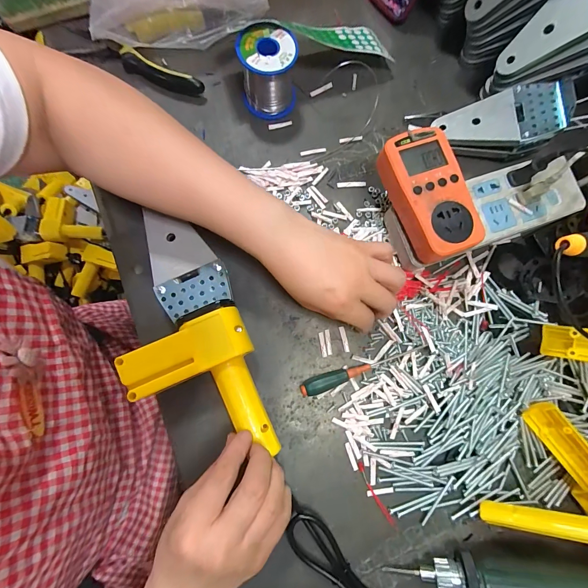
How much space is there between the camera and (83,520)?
0.233 metres

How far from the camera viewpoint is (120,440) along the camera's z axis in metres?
0.313

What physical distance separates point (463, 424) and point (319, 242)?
23.9 cm

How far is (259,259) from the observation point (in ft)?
0.922

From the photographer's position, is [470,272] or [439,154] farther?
[470,272]

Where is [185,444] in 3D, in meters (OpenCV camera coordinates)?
(-0.109, 0.152, 0.302)

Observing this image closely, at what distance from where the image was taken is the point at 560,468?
307 mm

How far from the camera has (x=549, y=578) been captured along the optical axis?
24.6 cm

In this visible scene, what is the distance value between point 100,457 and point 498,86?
58.7 cm

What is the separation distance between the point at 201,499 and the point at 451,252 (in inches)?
11.66

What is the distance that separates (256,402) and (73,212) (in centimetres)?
90.9

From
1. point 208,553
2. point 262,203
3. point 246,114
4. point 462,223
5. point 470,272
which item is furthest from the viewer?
point 246,114

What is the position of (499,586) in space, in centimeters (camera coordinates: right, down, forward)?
(18.4, 26.1, 25.2)

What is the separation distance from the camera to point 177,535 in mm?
202

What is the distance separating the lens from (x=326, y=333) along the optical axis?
33.2cm

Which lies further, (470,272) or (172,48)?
(172,48)

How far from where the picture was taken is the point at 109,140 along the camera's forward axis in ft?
0.827

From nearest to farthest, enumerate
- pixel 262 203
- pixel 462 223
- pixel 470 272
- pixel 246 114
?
pixel 262 203, pixel 462 223, pixel 470 272, pixel 246 114

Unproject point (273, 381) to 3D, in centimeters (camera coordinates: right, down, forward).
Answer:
(-2.1, 9.5, 32.2)

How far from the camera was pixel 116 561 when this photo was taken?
0.324 m

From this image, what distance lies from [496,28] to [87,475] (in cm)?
63.9

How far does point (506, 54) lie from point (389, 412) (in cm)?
43.0

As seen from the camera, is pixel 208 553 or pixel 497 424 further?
pixel 497 424
